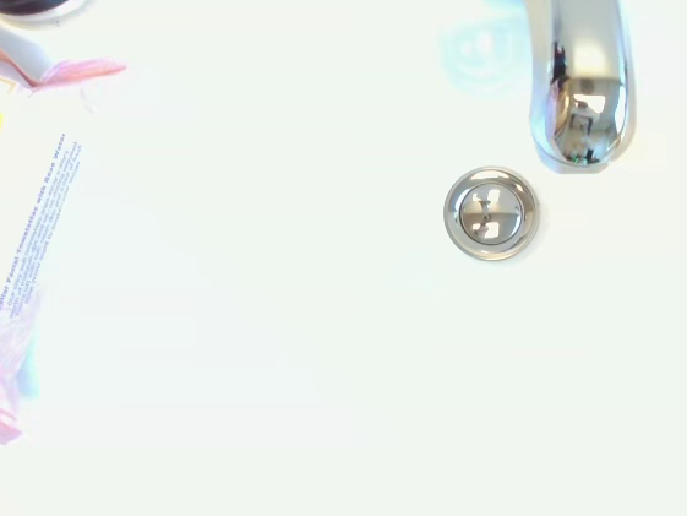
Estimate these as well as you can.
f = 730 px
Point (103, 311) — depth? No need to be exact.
49 cm.

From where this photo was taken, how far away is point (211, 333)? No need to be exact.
Looks like 48 cm.

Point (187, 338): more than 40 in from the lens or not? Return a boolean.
false

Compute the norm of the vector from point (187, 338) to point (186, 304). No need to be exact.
About 2 cm apart.

